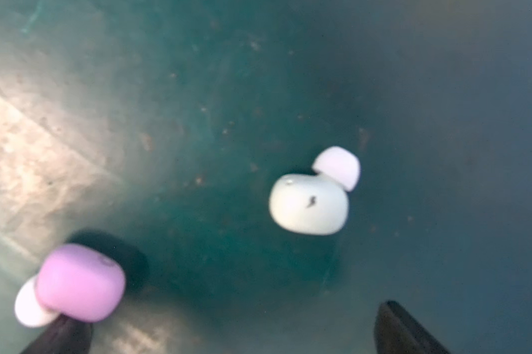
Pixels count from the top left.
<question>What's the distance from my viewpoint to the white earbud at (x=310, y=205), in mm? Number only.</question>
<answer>93</answer>
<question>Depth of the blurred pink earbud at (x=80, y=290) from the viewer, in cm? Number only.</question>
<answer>8.5</answer>
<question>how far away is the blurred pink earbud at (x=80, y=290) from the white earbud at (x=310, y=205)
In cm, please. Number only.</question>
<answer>6.3</answer>
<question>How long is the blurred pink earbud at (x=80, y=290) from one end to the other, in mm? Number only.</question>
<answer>29</answer>
